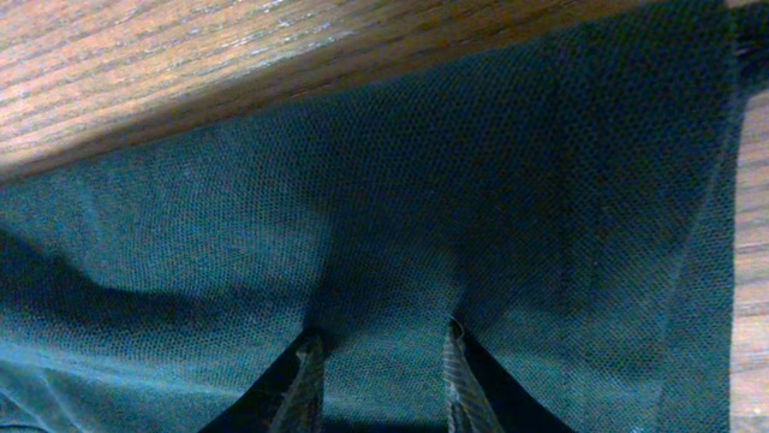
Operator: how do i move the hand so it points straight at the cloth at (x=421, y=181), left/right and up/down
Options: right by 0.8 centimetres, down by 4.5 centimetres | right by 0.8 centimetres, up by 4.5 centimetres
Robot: right by 0.8 centimetres, up by 4.5 centimetres
